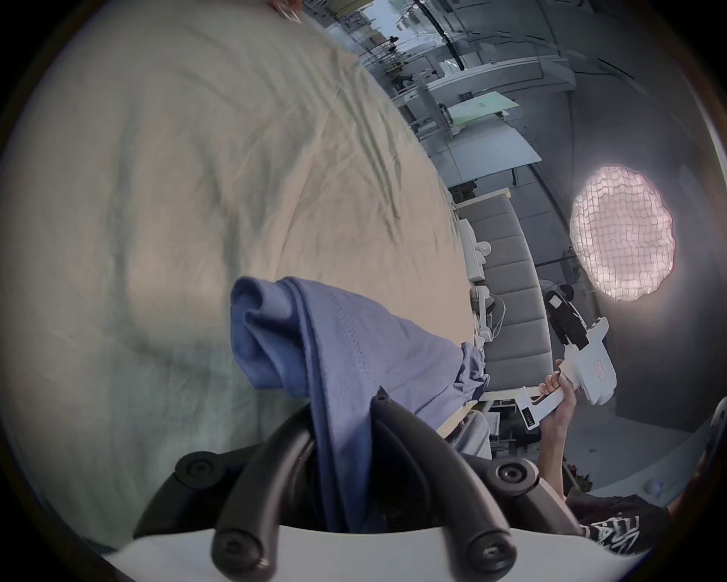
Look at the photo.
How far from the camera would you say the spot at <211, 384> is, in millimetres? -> 97 millimetres
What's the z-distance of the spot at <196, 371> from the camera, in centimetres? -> 9.2 centimetres
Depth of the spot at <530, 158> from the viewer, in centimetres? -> 192.6 centimetres
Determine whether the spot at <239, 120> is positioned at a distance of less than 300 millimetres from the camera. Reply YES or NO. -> YES
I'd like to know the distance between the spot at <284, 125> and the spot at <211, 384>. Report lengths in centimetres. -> 25.0 centimetres
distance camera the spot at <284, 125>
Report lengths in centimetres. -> 18.0 centimetres
